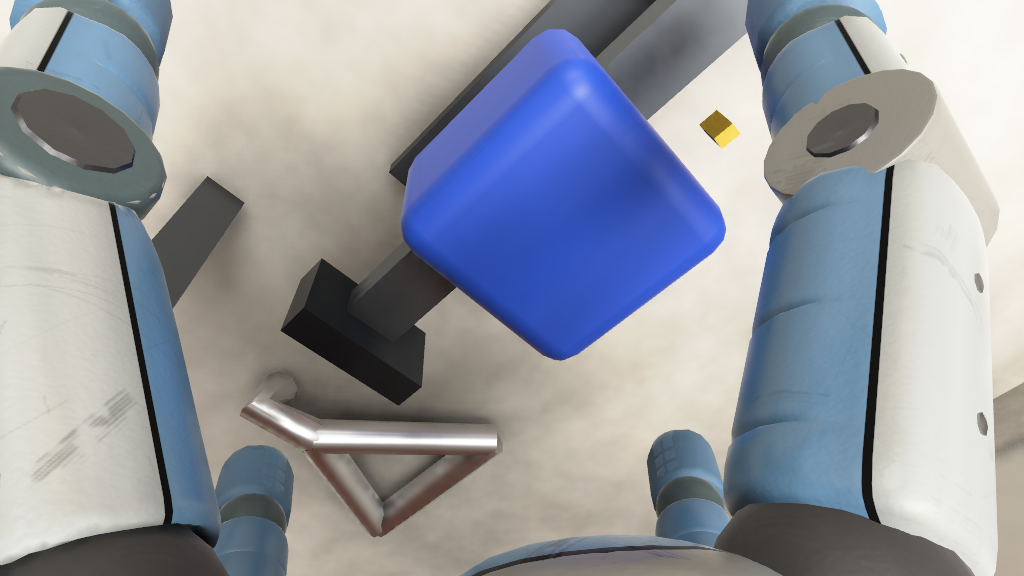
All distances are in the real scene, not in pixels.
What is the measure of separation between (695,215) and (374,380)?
0.119 metres

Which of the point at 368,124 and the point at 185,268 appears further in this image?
the point at 368,124

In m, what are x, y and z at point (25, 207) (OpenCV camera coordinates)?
(-0.048, -0.008, 0.060)

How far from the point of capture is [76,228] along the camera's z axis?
61 mm

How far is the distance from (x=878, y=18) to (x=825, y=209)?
58 millimetres

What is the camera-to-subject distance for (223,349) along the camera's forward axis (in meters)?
0.275

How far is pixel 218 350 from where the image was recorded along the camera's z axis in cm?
27.5

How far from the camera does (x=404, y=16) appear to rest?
0.670ft

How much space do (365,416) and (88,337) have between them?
0.850 ft

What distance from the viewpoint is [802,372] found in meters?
0.058

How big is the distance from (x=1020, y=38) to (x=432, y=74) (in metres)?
0.218

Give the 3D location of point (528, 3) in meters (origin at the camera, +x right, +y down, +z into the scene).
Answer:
(0.006, -0.097, 0.205)

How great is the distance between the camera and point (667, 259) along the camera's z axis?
0.145 m

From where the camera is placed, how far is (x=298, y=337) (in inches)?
7.50

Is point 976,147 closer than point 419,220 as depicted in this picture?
No

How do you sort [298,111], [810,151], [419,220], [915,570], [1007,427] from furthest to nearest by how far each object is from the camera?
[1007,427] > [298,111] > [419,220] > [810,151] > [915,570]

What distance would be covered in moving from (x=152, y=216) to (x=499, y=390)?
0.555 feet

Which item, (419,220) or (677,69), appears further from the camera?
(677,69)

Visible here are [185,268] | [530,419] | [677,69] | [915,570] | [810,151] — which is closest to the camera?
[915,570]

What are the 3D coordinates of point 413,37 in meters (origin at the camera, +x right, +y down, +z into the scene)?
(-0.034, -0.086, 0.208)

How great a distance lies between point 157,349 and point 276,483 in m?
0.128

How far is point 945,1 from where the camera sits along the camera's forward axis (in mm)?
215

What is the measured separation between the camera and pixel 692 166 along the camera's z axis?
0.243 metres
